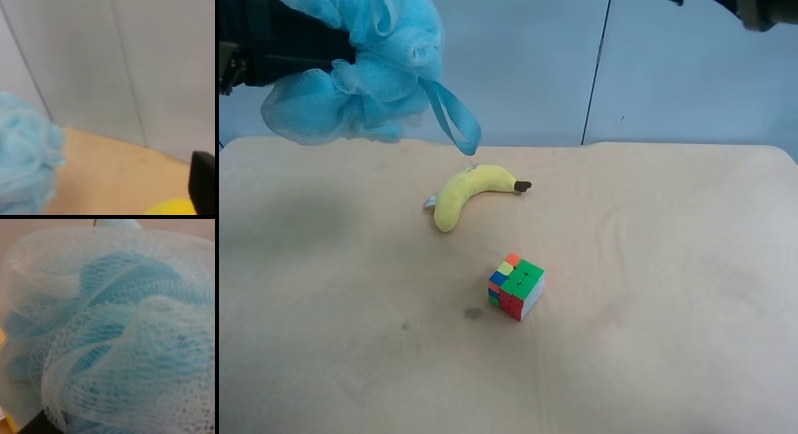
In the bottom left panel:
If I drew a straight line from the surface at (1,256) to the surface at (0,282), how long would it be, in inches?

2.2 inches

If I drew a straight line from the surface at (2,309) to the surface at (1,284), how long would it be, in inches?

2.5 inches

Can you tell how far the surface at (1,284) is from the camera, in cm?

52.5 centimetres

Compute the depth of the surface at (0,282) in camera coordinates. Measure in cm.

52.2 centimetres

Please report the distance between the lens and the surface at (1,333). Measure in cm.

53.9 centimetres

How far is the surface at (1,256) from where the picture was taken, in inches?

19.1 inches

